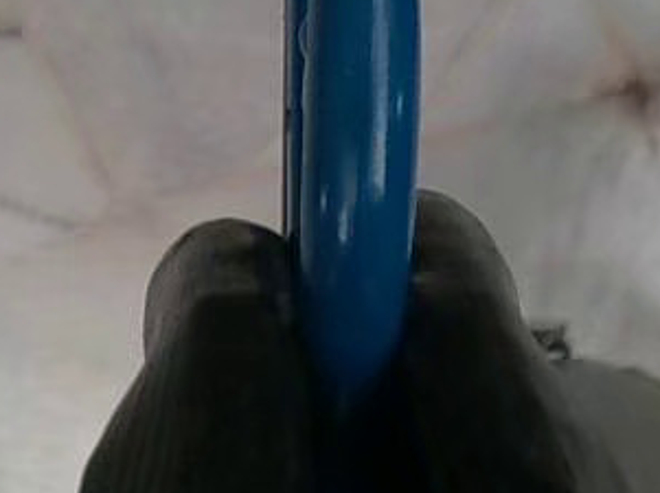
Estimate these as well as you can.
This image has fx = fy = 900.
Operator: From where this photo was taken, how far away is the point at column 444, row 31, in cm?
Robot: about 63.5 centimeters
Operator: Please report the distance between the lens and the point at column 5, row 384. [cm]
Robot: about 64.8 centimeters
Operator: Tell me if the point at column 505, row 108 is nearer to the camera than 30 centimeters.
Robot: nope
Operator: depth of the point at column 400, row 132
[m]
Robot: about 0.071 meters
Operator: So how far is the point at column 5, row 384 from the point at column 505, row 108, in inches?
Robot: about 16.4 inches
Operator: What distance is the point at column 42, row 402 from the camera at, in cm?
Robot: about 65.1 centimeters
